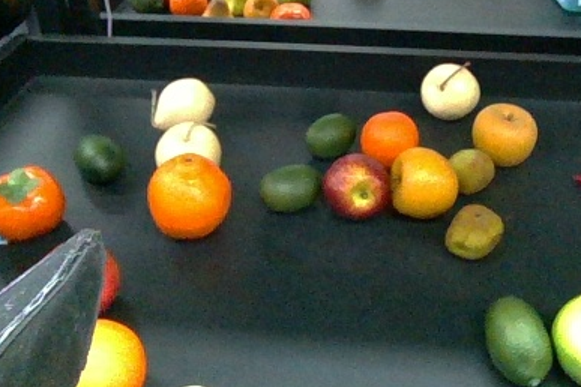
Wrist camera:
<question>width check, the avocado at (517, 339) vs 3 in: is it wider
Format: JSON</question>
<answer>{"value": false}</answer>
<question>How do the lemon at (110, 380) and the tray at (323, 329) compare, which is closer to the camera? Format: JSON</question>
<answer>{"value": "lemon"}</answer>
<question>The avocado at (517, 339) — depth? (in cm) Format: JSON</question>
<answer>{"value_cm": 53.6}</answer>
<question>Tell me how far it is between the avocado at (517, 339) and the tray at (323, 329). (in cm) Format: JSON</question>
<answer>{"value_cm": 18.5}</answer>
